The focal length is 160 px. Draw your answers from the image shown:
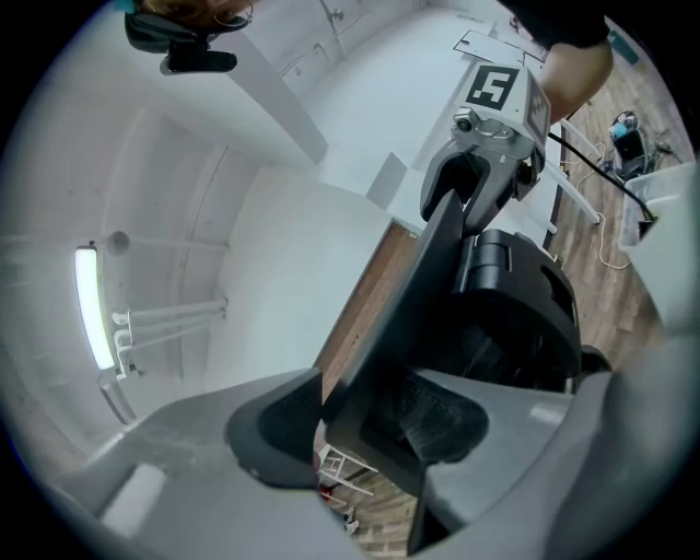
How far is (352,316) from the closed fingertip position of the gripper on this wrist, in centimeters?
142.3

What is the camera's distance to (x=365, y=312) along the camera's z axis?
1476mm

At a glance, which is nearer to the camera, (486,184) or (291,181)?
(486,184)

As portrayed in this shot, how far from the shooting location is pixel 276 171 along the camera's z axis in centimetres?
148.6

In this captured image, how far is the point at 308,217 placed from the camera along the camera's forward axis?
1.435 meters

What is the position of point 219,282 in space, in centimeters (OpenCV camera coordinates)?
(-172.6, 0.5, 177.2)

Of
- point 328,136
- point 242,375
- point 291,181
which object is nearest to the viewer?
point 328,136

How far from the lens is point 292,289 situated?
1.526 metres

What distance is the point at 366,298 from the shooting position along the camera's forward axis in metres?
1.465

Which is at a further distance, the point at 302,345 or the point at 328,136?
the point at 302,345

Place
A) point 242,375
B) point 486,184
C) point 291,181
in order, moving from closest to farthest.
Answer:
point 486,184 → point 291,181 → point 242,375

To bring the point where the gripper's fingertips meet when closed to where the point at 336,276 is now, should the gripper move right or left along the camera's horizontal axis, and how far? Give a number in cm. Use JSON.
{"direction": "left", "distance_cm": 16.4}

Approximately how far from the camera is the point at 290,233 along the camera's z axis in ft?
4.887

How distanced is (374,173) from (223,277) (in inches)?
79.92

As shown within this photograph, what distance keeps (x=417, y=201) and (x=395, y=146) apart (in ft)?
1.824

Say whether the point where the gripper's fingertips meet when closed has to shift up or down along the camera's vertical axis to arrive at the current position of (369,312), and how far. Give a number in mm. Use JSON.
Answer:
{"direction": "down", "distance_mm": 217}

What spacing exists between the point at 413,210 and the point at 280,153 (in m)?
1.190

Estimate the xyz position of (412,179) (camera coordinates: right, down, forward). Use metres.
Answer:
(0.451, -0.794, 1.121)

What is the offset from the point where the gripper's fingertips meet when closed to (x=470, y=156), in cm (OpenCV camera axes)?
(13.7, -21.0, 4.1)

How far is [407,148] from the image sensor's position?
1.121m

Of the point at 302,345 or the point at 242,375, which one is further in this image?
the point at 242,375

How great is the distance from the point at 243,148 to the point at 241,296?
1572mm

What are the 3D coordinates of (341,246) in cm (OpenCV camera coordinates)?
(-10.7, -30.5, 138.7)

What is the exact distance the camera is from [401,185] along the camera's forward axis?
45.06 inches

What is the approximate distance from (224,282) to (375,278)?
1.821 meters

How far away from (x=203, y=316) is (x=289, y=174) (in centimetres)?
183.2

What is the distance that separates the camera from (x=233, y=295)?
1.722m
